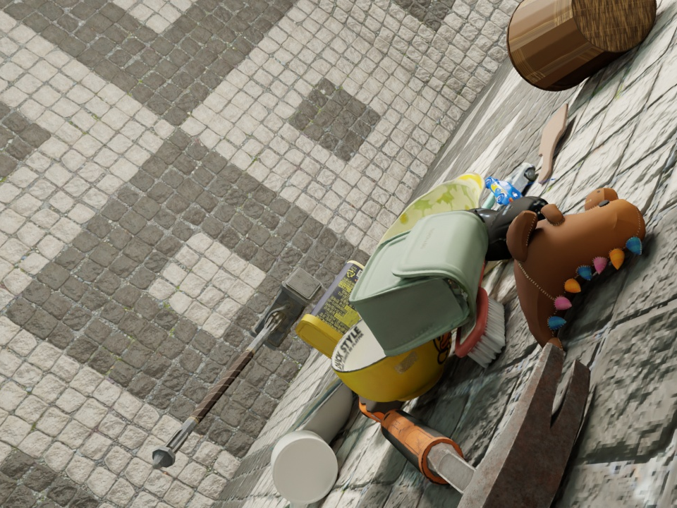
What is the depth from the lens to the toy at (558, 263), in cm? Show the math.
Edges: (636, 206), (534, 339)
Real size parallel to the image plane ≈ 10.3 cm
Size in the image = √((636 − 534)² + (339 − 206)²) = 168 px
Focal length ≈ 650 px
Depth = focal length × real size ÷ size in the image = 650 × 10.3 ÷ 168 = 39.9 cm
